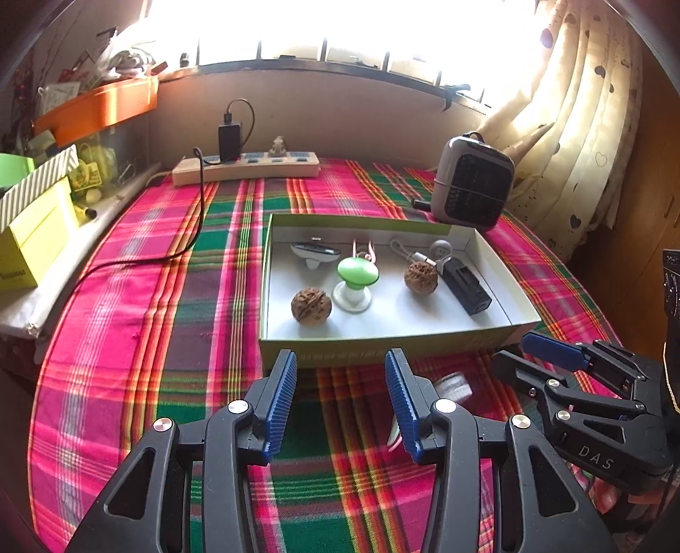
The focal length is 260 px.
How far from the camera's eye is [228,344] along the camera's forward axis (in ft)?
0.58

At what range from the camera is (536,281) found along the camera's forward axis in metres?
0.30

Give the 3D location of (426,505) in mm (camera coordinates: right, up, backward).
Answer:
(52, -130, -112)

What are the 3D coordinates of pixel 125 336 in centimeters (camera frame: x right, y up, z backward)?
(-17.5, -3.8, -15.8)

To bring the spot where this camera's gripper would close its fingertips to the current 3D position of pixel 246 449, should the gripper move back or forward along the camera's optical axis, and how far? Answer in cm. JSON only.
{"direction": "back", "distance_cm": 6.8}

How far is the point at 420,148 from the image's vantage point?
552mm

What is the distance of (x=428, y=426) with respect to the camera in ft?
0.23

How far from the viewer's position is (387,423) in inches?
5.98

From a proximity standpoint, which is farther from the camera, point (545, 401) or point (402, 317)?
point (402, 317)

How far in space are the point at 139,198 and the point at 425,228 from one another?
17.27 inches

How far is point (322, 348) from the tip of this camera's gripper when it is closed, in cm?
2.5

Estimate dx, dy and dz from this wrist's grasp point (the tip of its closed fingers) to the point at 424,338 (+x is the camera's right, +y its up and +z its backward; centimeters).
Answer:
(5.6, 0.3, -3.3)

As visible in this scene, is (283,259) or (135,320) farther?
(283,259)

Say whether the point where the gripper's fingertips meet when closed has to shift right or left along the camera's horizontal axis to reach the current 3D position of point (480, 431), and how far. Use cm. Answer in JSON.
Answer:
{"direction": "right", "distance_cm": 4.5}

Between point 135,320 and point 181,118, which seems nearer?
point 135,320

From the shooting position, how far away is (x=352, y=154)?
0.55 m

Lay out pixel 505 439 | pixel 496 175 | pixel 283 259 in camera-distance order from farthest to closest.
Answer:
pixel 496 175 → pixel 283 259 → pixel 505 439

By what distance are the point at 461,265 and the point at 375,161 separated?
1.385 ft

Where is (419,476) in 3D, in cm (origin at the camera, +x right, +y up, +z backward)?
(4.9, -11.5, -12.6)

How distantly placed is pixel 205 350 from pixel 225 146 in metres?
0.35

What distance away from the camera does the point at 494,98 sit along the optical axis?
455 mm

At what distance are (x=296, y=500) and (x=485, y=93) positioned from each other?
82.6 centimetres

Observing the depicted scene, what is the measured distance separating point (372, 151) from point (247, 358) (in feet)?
1.79

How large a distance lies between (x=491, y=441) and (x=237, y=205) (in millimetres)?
352

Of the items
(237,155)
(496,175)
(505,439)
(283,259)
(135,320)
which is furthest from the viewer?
(237,155)

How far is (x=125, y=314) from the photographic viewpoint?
0.564 feet

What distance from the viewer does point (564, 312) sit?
0.26m
